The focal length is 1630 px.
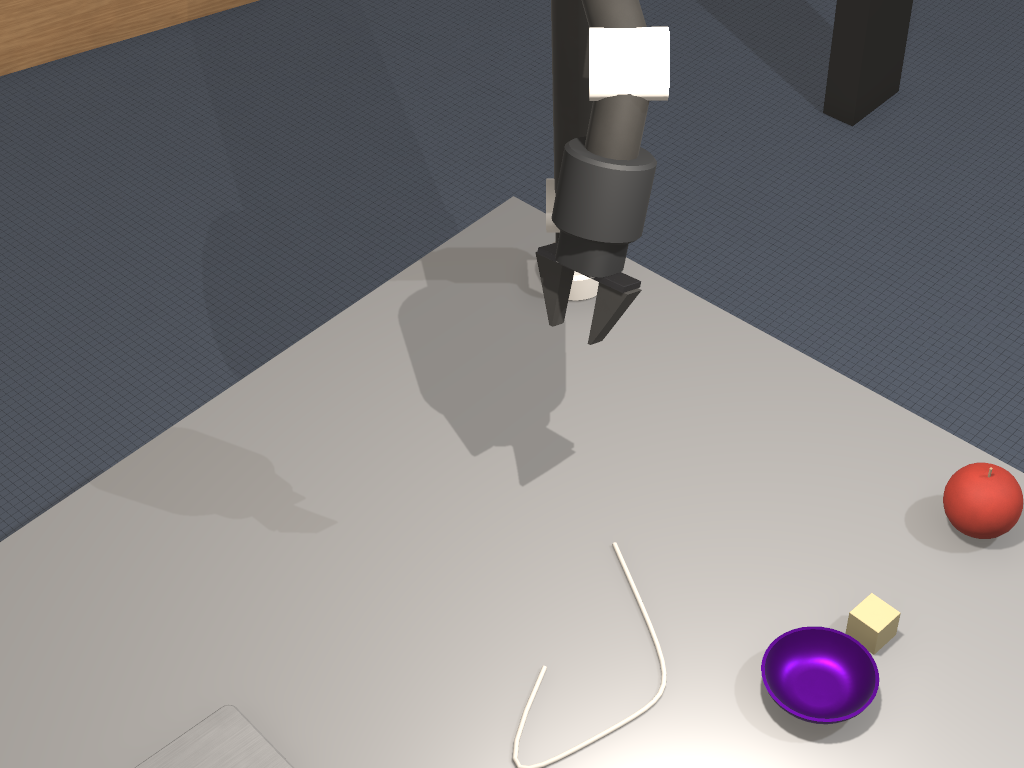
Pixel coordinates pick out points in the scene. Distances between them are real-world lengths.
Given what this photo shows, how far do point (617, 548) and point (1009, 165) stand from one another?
1.913 meters

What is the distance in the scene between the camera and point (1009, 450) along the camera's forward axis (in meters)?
2.561

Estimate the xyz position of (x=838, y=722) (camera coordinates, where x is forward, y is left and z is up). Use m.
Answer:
(1.318, -0.263, -0.273)

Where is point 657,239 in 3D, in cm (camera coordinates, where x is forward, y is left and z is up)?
(296.7, -26.4, 26.2)

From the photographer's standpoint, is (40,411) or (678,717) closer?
(678,717)

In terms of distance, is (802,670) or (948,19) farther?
(948,19)

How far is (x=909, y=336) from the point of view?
9.053ft

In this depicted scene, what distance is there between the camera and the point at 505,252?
179.7 cm

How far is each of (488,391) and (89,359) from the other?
133.2 centimetres

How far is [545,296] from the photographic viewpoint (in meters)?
1.348

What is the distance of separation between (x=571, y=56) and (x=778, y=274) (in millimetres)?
1484

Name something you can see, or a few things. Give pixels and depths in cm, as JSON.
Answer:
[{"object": "block", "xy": [873, 623], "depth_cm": 137.7}]

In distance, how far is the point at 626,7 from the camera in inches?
49.03

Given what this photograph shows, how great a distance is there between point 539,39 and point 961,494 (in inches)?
86.87

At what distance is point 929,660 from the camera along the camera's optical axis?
54.54 inches

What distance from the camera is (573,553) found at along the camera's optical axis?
1.482 metres

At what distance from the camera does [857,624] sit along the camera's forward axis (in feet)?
4.548

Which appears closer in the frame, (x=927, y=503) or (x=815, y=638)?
(x=815, y=638)
